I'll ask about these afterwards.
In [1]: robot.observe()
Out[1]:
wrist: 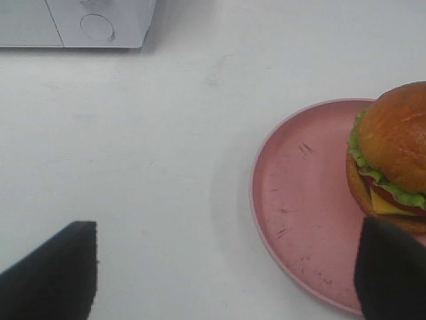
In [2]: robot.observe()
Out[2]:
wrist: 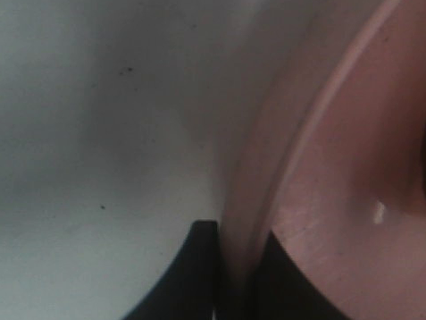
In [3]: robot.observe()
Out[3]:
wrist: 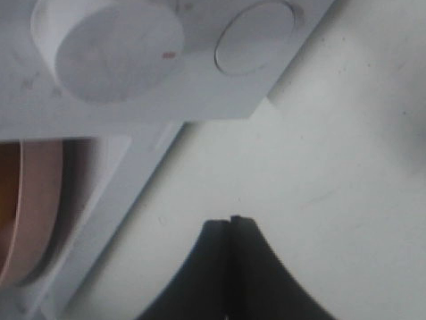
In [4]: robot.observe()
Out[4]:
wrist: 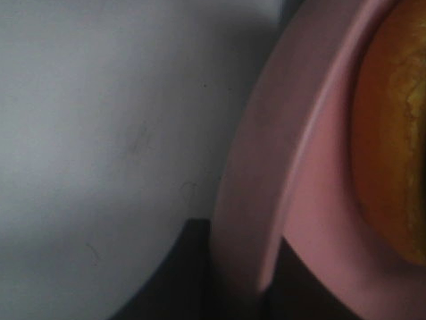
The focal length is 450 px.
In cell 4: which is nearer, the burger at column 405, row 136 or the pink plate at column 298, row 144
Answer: the pink plate
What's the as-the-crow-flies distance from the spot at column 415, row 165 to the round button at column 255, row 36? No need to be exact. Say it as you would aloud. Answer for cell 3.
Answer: seventy-eight millimetres
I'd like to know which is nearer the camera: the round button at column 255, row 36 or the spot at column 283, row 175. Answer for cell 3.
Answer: the round button at column 255, row 36
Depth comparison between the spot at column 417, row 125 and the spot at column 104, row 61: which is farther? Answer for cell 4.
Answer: the spot at column 104, row 61
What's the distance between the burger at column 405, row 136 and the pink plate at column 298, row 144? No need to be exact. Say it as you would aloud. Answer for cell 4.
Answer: seventy-one millimetres
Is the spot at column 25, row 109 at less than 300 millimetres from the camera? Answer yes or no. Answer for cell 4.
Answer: yes
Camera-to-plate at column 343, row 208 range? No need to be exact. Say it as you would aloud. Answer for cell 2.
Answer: one hundred thirty-seven millimetres
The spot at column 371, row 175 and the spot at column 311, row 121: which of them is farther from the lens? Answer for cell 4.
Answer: the spot at column 371, row 175
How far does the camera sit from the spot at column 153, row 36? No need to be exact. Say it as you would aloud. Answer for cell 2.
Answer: one hundred forty-one millimetres
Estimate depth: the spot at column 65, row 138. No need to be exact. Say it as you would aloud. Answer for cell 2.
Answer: one hundred forty millimetres
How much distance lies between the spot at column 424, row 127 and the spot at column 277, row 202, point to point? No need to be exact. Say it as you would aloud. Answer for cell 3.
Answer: eighty-two millimetres
